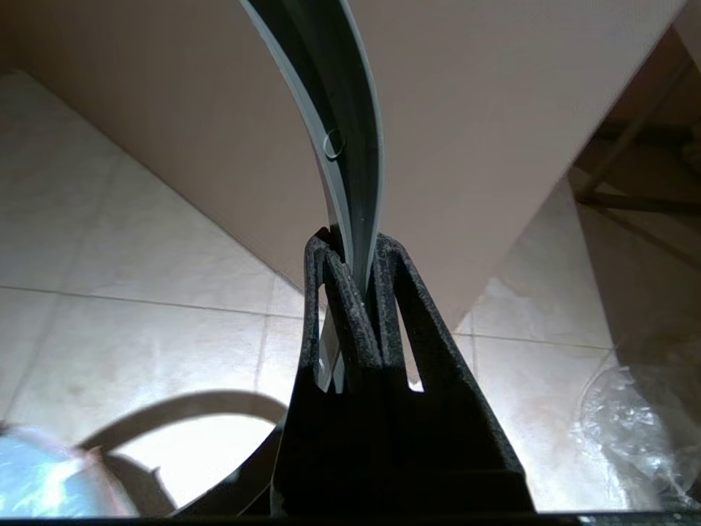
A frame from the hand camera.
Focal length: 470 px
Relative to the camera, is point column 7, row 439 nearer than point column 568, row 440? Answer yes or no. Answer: yes
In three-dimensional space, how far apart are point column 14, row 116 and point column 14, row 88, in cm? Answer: approx. 9.1cm
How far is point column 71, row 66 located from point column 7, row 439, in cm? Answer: approx. 67.1cm
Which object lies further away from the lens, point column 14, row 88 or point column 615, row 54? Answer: point column 14, row 88
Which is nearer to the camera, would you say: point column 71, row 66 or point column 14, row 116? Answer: point column 71, row 66
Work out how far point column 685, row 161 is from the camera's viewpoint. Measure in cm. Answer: approx. 96.3cm
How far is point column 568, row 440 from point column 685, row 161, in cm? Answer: approx. 66.2cm
